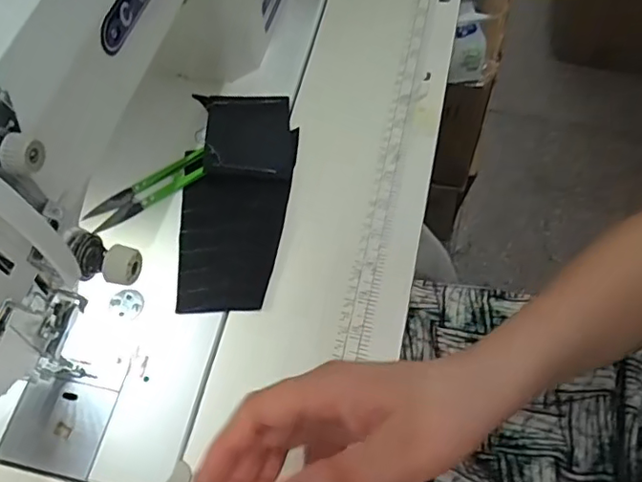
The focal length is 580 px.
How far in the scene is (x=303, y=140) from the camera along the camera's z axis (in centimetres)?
45.2

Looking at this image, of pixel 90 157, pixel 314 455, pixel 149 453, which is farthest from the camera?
pixel 149 453

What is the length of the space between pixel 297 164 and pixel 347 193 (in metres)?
0.05

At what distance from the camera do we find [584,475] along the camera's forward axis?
0.45 metres

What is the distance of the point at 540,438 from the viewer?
1.560 ft

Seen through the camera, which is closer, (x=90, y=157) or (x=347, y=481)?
(x=347, y=481)

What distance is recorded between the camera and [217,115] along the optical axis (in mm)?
462

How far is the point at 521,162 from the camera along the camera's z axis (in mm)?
1220

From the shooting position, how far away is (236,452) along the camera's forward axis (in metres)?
0.28

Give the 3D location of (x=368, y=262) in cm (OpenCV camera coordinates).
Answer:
(3.4, 1.5, 41.1)

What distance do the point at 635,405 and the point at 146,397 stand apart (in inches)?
14.68

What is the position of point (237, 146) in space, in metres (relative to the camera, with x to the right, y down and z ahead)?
(-0.064, -0.072, 0.444)

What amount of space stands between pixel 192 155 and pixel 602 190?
1028 mm

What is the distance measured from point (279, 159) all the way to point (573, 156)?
0.90m

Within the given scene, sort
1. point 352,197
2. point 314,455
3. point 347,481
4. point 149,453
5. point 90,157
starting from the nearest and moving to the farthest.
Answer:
point 347,481 < point 90,157 < point 314,455 < point 149,453 < point 352,197

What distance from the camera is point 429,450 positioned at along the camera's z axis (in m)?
0.26

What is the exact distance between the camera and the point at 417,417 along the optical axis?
0.855 ft

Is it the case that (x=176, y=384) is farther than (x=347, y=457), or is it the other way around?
(x=176, y=384)

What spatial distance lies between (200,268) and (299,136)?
129mm

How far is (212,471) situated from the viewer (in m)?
0.28

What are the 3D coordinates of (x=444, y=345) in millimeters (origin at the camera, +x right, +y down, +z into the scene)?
(110, 93, 514)

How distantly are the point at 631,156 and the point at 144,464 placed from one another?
1.20 meters

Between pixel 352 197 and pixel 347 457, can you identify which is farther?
pixel 352 197
